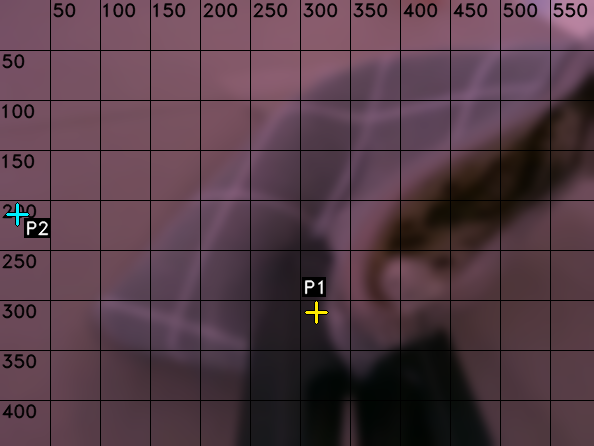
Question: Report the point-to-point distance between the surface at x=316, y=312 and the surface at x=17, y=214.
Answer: 11.9 cm

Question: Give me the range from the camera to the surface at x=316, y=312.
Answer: 6.4 cm

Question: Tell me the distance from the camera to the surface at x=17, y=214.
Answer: 12.9 cm

